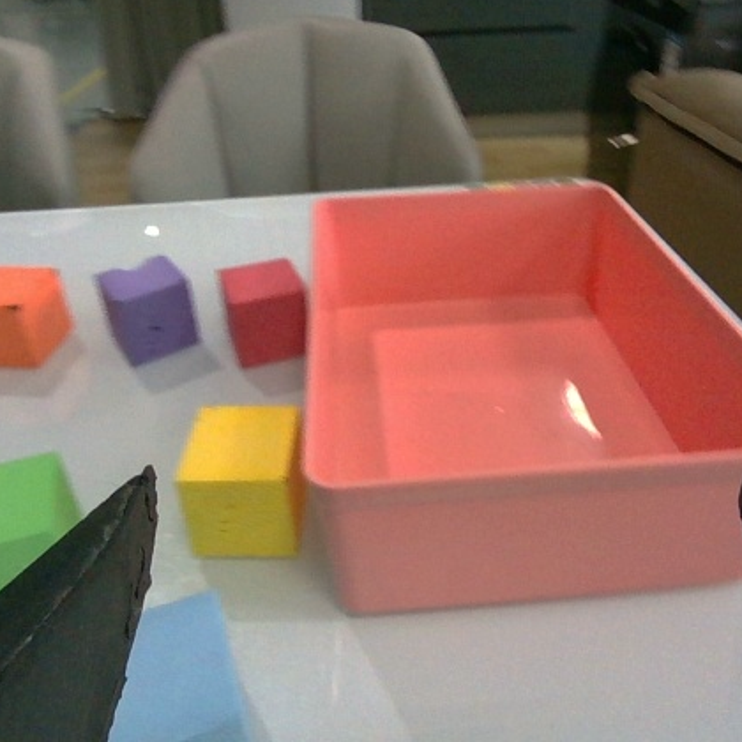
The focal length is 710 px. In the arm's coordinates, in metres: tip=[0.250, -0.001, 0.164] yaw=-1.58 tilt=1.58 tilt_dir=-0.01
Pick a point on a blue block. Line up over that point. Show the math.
Blue block: pixel (182, 696)
Where the gripper would land: below the picture
Error right in the picture ≈ -0.089 m
Error up in the picture ≈ 0.093 m
Picture right, in the arm's axes = (cos(yaw), sin(yaw)) = (cos(-1.58), sin(-1.58)) = (-0.009, -1.000)
Picture up, in the arm's axes = (-sin(yaw), cos(yaw)) = (1.000, -0.009)
Move = error right × picture right + error up × picture up = -0.089 × (-0.009, -1.000) + 0.093 × (1.000, -0.009) = (0.094, 0.088) m
Goal = tip + move = (0.250, -0.001) + (0.094, 0.088) = (0.344, 0.087) m
Length of the move = √(0.094² + 0.088²) = 0.129 m
Lined up already (within 0.02 m)? 0.129 ≥ 0.02, so no
